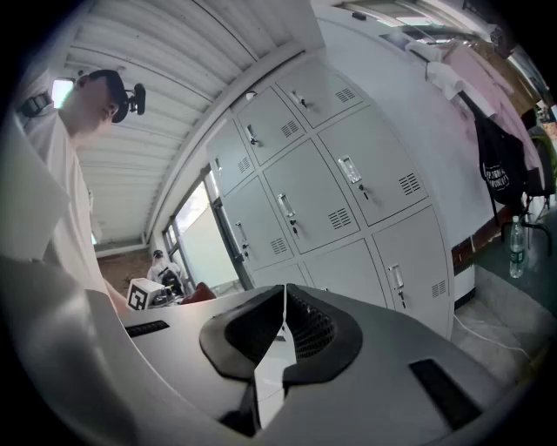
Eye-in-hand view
depth order the point at <158, 218> vs the lockers at <348, 191> - farther = the point at <158, 218>
Distance (the point at <158, 218>, the lockers at <348, 191>) = 324.0 cm
depth order the point at <358, 224> vs the point at <194, 204> - farther = the point at <194, 204>
point-to-point distance the point at <194, 204>–the point at <252, 150> = 180.1 cm
